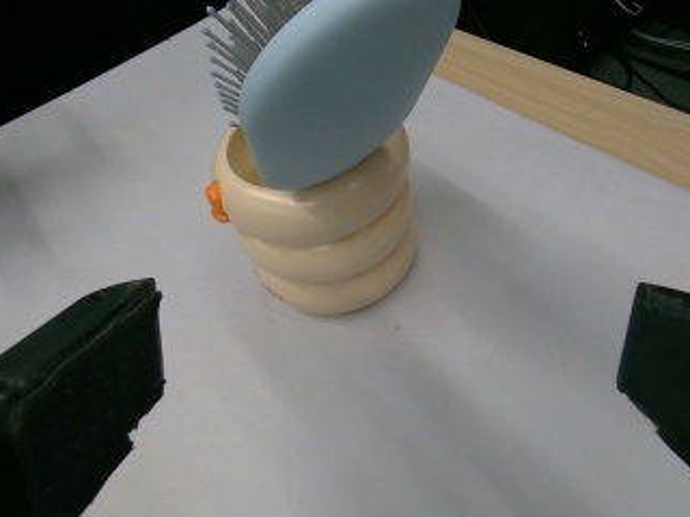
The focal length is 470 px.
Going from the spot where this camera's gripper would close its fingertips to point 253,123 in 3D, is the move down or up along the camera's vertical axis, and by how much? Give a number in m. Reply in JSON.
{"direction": "up", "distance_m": 0.048}

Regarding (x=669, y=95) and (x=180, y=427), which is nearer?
(x=180, y=427)

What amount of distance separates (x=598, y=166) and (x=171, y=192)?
0.318 meters

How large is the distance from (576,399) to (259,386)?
0.165 m

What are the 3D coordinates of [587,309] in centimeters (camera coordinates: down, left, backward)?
(2.8, -13.2, -25.6)

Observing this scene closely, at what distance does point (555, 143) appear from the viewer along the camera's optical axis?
1.099 ft

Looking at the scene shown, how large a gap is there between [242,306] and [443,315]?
12.4cm

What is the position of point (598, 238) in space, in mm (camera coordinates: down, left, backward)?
(-12, -152, -282)

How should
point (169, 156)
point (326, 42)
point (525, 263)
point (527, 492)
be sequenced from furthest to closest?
point (169, 156) → point (525, 263) → point (527, 492) → point (326, 42)

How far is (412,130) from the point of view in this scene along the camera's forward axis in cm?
37.1

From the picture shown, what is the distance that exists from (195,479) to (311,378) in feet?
0.255

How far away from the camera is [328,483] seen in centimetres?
22.6

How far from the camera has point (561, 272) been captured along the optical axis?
0.893 feet

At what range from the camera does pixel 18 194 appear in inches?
16.23

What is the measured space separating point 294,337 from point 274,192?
0.104 m

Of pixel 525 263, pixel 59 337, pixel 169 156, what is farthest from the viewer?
pixel 169 156

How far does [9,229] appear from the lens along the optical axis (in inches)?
15.14

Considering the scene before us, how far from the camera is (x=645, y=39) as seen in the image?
1453 mm

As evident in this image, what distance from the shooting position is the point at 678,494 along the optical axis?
19.9 cm

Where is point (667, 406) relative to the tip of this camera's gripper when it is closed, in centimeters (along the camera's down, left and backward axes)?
(1.8, -4.5, 3.5)

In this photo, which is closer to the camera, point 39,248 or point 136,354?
point 136,354

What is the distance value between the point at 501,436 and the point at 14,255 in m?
0.374

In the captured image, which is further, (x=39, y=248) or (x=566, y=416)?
(x=39, y=248)

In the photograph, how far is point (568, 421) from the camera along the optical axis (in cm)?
22.4

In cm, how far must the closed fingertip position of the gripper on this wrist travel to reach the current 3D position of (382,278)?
15.0

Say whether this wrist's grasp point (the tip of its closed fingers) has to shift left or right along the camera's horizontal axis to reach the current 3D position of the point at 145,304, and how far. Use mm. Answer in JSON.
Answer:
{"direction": "left", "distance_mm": 41}

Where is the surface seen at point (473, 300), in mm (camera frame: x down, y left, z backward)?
(24, -74, -272)
